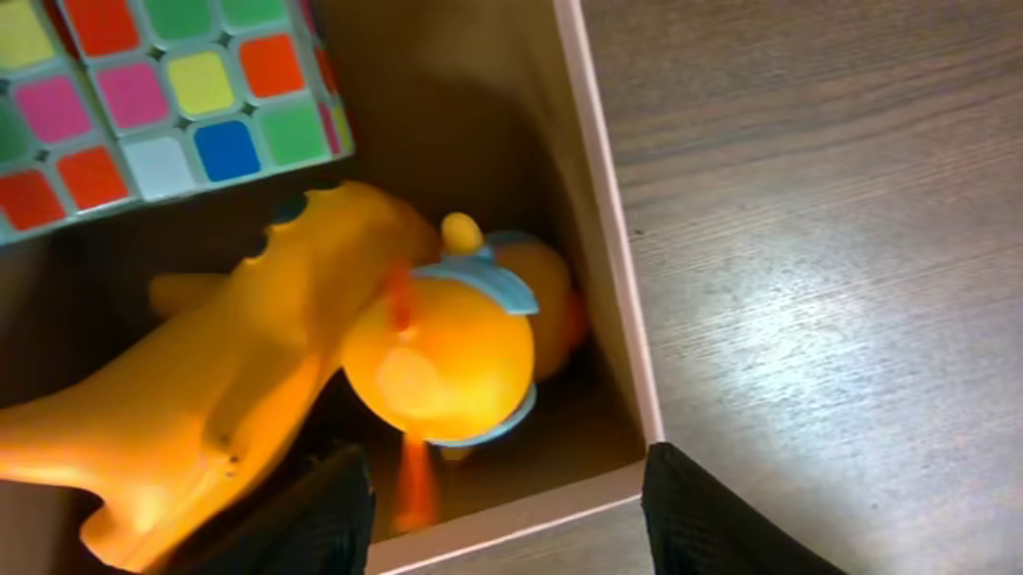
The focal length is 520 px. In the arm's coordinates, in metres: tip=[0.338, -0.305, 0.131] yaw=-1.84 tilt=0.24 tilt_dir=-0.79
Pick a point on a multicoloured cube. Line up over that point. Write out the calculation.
Multicoloured cube: pixel (171, 101)
Going straight down, the gripper lands at: (490, 374)
Gap right in the picture ≈ -0.087 m
Gap up in the picture ≈ 0.070 m
Picture right, in the arm's axes = (cos(yaw), sin(yaw)) = (cos(-1.84), sin(-1.84)) = (-0.266, -0.964)
Picture up, in the arm's axes = (-sin(yaw), cos(yaw)) = (0.964, -0.266)
Move = gap right × picture right + gap up × picture up = -0.087 × (-0.266, -0.964) + 0.070 × (0.964, -0.266) = (0.091, 0.065) m
New position = tip + move = (0.338, -0.305) + (0.091, 0.065) = (0.429, -0.240) m
Distance to move = √(0.091² + 0.065²) = 0.112 m
Lined up to begin with (within 0.02 m)? 0.112 ≥ 0.02, so no
